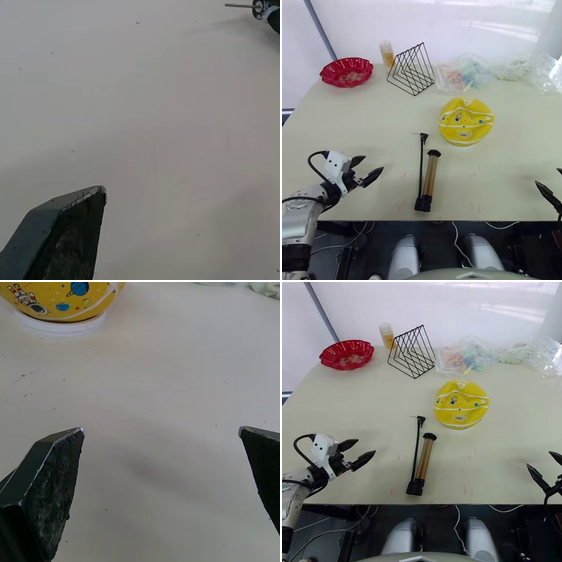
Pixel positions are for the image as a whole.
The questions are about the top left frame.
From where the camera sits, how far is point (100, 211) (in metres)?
0.101

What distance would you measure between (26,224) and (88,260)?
21mm

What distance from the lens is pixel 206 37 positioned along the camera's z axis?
0.237 m

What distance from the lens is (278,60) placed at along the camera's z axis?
21.9 cm

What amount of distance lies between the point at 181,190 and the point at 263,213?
0.037 metres

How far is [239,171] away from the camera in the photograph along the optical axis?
0.537 ft

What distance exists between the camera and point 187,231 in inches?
5.65

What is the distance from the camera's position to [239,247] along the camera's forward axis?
138 millimetres

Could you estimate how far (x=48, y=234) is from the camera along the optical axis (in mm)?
70

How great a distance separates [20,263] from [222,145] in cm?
12.8

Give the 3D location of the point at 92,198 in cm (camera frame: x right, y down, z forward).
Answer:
(-1.2, 1.5, 9.6)

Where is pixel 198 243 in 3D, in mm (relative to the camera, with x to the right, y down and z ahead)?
(23, 41, 139)

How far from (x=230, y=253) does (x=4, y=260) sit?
9.5 centimetres

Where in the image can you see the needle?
(239, 6)

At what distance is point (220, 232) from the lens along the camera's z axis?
5.62 inches
